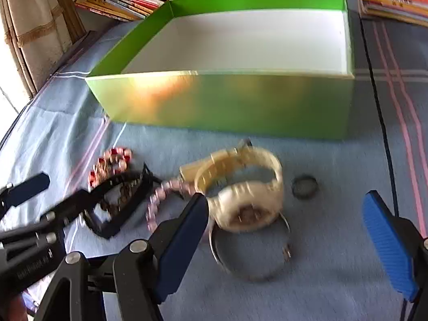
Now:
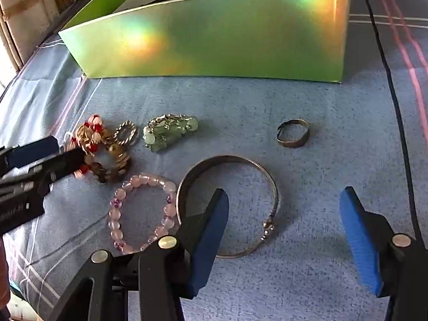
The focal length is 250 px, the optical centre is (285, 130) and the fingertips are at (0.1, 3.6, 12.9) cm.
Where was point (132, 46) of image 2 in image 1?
[154, 101]
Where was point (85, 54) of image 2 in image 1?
[109, 100]
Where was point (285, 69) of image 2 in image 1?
[297, 130]
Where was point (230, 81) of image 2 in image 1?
[249, 138]
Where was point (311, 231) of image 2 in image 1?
[319, 263]
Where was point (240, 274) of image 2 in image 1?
[266, 297]
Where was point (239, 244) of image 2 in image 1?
[262, 271]
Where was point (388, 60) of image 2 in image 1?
[384, 118]
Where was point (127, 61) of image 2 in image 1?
[149, 112]
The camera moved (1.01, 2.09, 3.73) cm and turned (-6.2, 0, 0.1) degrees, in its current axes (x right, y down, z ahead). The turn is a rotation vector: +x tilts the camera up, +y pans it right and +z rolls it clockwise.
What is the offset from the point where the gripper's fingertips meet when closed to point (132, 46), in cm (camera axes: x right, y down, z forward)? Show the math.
In image 1: (154, 101)
Lens distortion: too large to triangulate
Depth by eye ≈ 17.1 cm
Right of the camera ≈ -12.8 cm
Down from the camera ≈ -7.0 cm
From the fingertips = (right, down, depth) - fingertips = (-12.8, -7.0, 17.1) - (0.1, 3.6, 12.9) = (-12.9, -10.6, 4.2) cm
Is that point where the fingertips would close? no
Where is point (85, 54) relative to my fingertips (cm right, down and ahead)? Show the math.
In image 1: (109, 100)
Lens distortion: too large to triangulate
Depth by eye ≈ 18.4 cm
Right of the camera ≈ -20.3 cm
Down from the camera ≈ -7.7 cm
From the fingertips = (right, down, depth) - fingertips = (-20.3, -7.7, 18.4) - (0.1, 3.6, 12.9) = (-20.4, -11.3, 5.5) cm
Is that point where the fingertips would close? no
